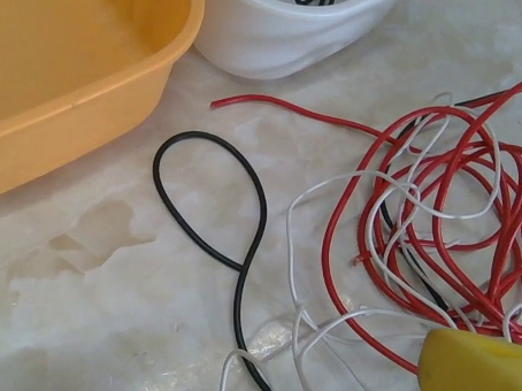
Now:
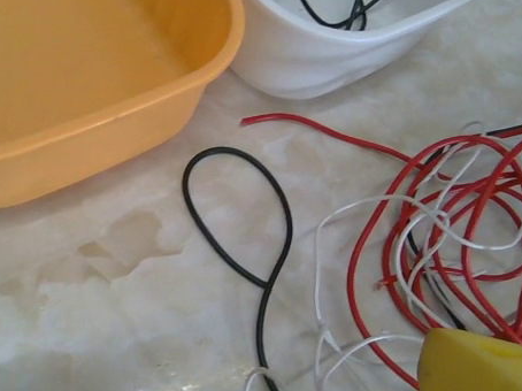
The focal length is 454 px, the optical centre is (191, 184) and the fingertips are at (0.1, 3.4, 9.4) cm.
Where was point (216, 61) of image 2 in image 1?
[178, 41]
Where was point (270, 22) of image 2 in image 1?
[231, 0]
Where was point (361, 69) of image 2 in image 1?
[329, 46]
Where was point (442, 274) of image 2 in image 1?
[416, 246]
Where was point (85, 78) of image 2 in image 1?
[49, 68]
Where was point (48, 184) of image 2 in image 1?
[16, 177]
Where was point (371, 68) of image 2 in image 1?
[340, 44]
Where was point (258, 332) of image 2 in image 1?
[236, 314]
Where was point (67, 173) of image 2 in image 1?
[32, 165]
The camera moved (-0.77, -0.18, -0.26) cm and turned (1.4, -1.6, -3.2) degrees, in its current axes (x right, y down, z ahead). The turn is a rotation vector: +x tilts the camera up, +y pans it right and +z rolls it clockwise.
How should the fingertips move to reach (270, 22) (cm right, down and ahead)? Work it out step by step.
Same point in image 1: (231, 0)
Lens distortion: small
Without the rotation = (231, 0) rotated by (-1.4, 1.6, 3.2) degrees = (253, 15)
Shift in x = 253 - 270 = -17 px
Pixels from centre = 253 - 191 = 62 px
Depth = (focal length * move right - pixels from centre * move ahead) / shift = (454 * (-0.77) - 62 * (-0.26)) / (-17) = (-349.58 - (-16.12)) / (-17) = -333.46 / (-17) = 19.6 cm
Right of the camera = (x - centre x) * depth / focal length = (270 - 191) * 19.6 / 454 = 3.4 cm
Down from the camera = (y - centre y) * depth / focal length = (22 - 184) * 19.6 / 454 = -7.0 cm
From the fingertips = (right, down, depth) - fingertips = (3.4, -7.0, 19.6) - (0.1, 3.4, 9.4) = (3.3, -10.4, 10.2) cm
Is that point where the fingertips would close? no
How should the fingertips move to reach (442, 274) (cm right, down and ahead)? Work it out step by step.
Same point in image 1: (416, 246)
Lens distortion: small
Without the rotation = (416, 246) rotated by (-1.4, 1.6, 3.2) degrees = (429, 271)
Shift in x = 429 - 442 = -13 px
Pixels from centre = 429 - 191 = 238 px
Depth = (focal length * move right - pixels from centre * move ahead) / shift = (454 * (-0.77) - 238 * (-0.26)) / (-13) = (-349.58 - (-61.88)) / (-13) = -287.7 / (-13) = 22.1 cm
Right of the camera = (x - centre x) * depth / focal length = (442 - 191) * 22.1 / 454 = 12.2 cm
Down from the camera = (y - centre y) * depth / focal length = (274 - 184) * 22.1 / 454 = 4.4 cm
From the fingertips = (right, down, depth) - fingertips = (12.2, 4.4, 22.1) - (0.1, 3.4, 9.4) = (12.1, 1.0, 12.7) cm
Is that point where the fingertips would close? no
